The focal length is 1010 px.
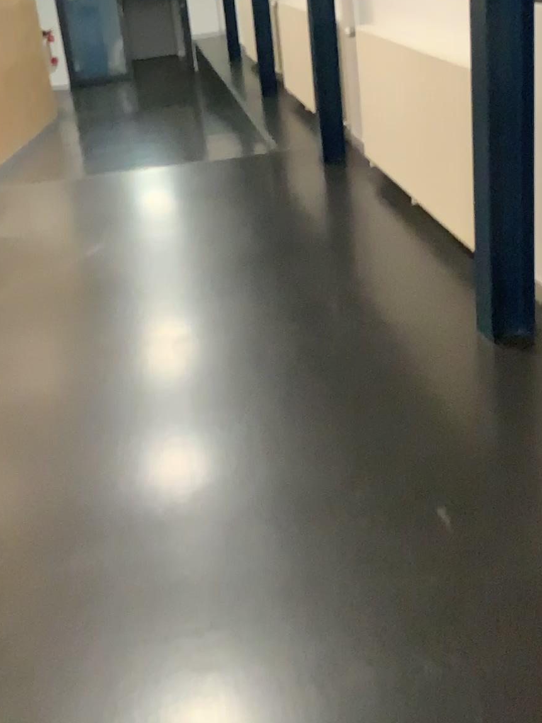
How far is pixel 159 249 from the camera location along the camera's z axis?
194 inches

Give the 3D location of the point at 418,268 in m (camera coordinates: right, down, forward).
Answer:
(0.64, -0.40, 4.37)

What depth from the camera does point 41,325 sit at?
4.15 meters

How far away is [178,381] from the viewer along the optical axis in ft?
11.4

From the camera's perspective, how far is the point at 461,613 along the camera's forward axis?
2175 millimetres

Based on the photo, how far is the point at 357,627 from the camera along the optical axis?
2.17 m

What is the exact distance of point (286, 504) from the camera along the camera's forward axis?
268cm

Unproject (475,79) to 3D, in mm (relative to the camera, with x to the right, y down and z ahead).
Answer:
(645, -888, 3187)

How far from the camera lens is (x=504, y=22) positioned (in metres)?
3.09

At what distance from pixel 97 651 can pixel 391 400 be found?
1.34 metres

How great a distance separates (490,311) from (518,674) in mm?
1685

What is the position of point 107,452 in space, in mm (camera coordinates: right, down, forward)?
(-495, 276, 3055)

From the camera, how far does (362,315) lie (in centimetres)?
388

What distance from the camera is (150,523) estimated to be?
8.71 feet

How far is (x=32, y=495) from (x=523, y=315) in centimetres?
172
